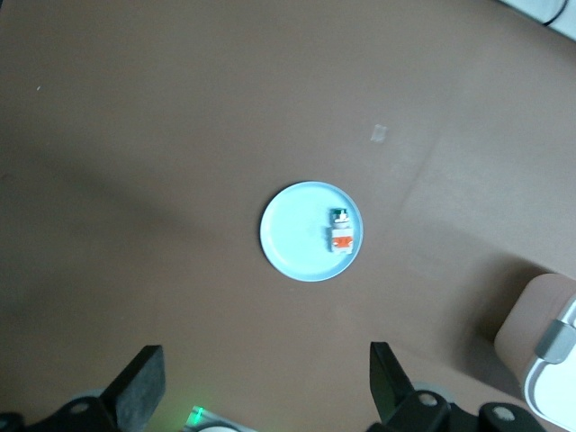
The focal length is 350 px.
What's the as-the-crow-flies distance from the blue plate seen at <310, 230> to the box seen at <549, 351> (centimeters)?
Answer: 41.3
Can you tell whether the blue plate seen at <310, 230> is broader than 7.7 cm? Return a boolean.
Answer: True
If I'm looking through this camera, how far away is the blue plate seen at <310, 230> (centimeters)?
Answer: 64.5
